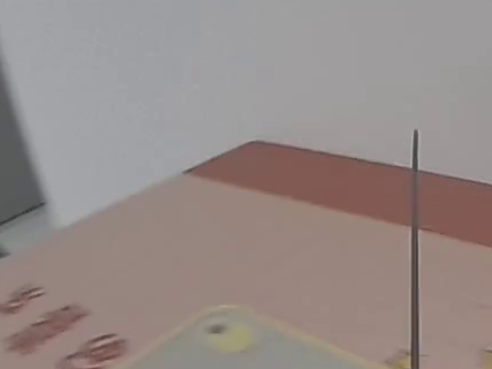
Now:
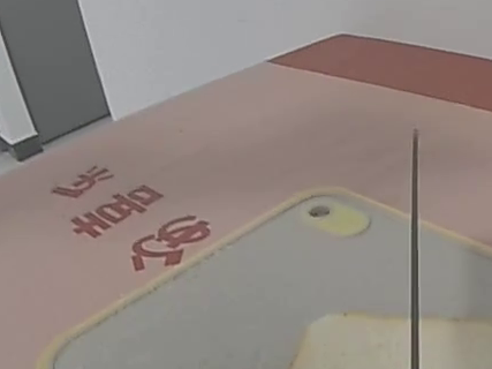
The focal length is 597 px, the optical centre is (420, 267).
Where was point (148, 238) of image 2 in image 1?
[74, 354]
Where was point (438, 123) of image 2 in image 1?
[330, 234]
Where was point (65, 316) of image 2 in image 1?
out of view
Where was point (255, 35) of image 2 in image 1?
[179, 138]
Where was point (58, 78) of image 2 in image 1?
[0, 165]
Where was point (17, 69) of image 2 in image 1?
out of view
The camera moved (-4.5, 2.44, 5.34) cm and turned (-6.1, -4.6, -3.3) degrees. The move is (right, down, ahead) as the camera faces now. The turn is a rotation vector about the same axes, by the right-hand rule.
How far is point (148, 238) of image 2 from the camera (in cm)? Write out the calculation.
Match in image 1: (74, 354)
Lens distortion: too large to triangulate
Depth by eye ~ 33.5 cm
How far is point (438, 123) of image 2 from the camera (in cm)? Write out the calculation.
Match in image 1: (330, 234)
Lens distortion: small
Without the rotation = (330, 234) rotated by (6.1, 4.6, 3.3) degrees = (382, 166)
Parallax in x = 382 - 438 = -56 px
Pixels from centre = 382 - 420 = -38 px
Depth = (focal length * move right - pixels from centre * move ahead) / parallax = (597 * (-4.5) - (-38) * 5.34) / (-56) = (-2686.5 - (-202.92)) / (-56) = -2483.58 / (-56) = 44.3 cm
